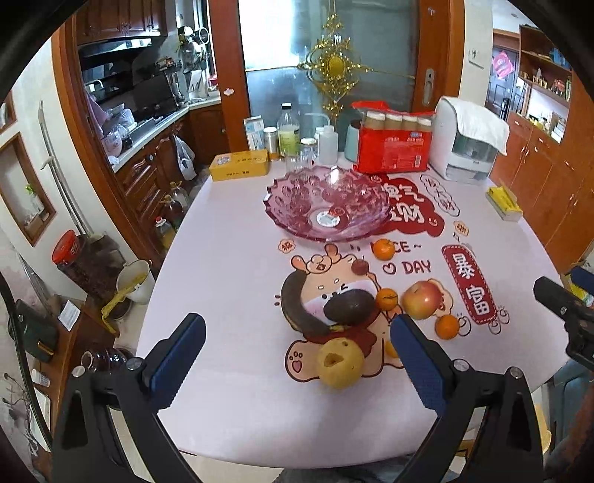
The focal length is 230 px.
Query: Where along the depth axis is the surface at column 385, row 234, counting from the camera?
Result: 0.491 m, roughly.
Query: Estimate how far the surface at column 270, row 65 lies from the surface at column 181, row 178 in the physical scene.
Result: Roughly 1.439 m.
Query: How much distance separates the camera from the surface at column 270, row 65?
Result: Maybe 0.571 m.
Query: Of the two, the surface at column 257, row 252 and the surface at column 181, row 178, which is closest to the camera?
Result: The surface at column 257, row 252 is closest.
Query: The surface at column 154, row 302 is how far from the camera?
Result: The camera is 0.395 m from the surface at column 154, row 302.
